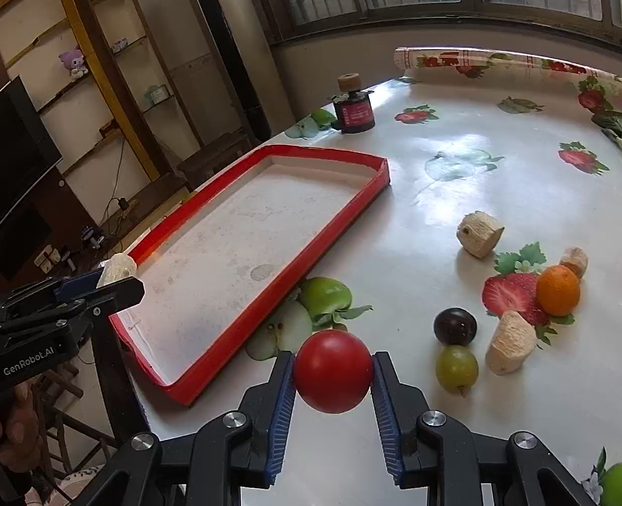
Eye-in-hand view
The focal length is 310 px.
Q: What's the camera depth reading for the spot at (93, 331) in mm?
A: 158
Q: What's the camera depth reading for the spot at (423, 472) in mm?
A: 56
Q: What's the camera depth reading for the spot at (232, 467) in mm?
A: 59
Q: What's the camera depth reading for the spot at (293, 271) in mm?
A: 242
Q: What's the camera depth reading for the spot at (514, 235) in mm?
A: 226
